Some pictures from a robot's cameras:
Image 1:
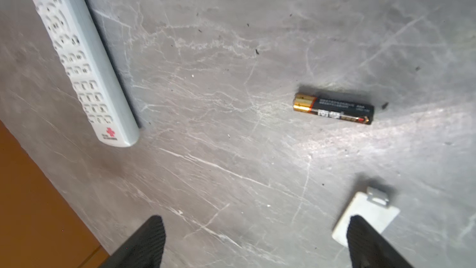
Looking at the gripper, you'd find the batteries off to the right in this shot.
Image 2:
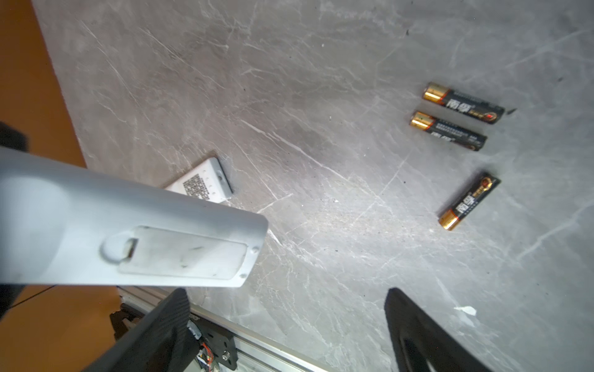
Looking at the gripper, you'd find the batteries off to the right in this shot.
